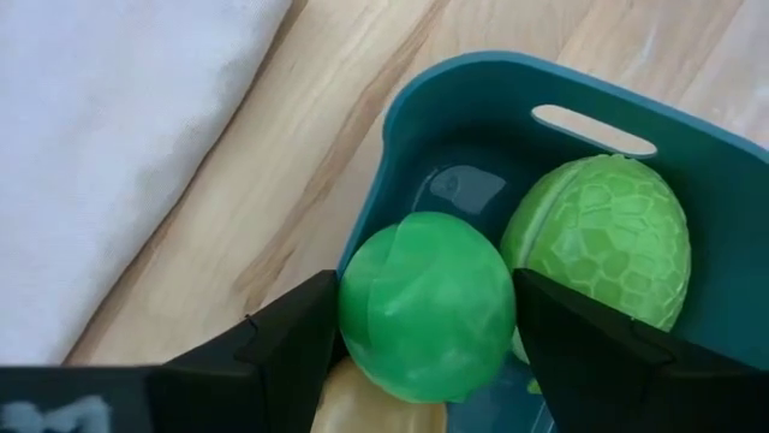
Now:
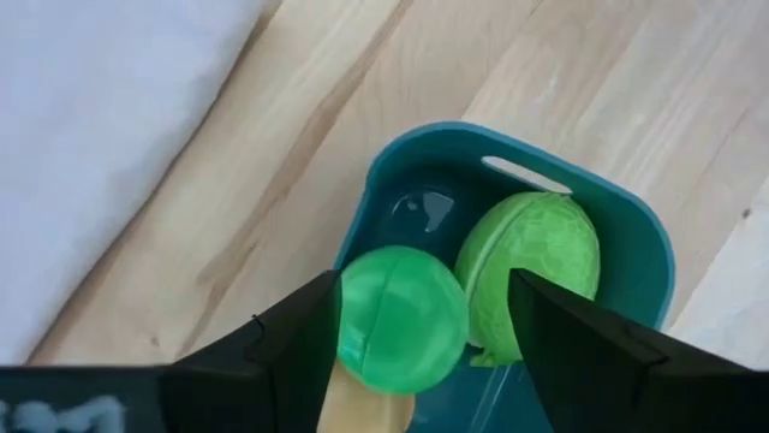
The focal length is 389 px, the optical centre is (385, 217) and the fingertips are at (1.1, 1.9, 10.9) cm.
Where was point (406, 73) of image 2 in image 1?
[464, 45]
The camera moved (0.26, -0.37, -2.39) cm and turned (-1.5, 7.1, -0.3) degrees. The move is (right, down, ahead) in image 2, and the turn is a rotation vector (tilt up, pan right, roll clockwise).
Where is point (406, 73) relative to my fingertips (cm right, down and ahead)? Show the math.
Same point in image 1: (464, 45)
Lens distortion: small
Without the rotation = (464, 45) rotated by (1.5, -7.1, 0.3) degrees = (416, 36)
Parallax in y = 36 - 73 = -37 px
Pixels from centre = 36 - 217 = -181 px
Depth = (focal length * move down - pixels from centre * move ahead) / parallax = (389 * (-0.37) - (-181) * (-2.39)) / (-37) = (-143.93 - 432.59) / (-37) = -576.52 / (-37) = 15.6 cm
Right of the camera = (x - centre x) * depth / focal length = (406 - 385) * 15.6 / 389 = 0.8 cm
Down from the camera = (y - centre y) * depth / focal length = (73 - 217) * 15.6 / 389 = -5.8 cm
Offset = (right, down, depth) - fingertips = (0.8, -5.8, 15.6) - (1.1, 1.9, 10.9) = (-0.3, -7.7, 4.7) cm
If I closed now, would that point be between the fingertips? no
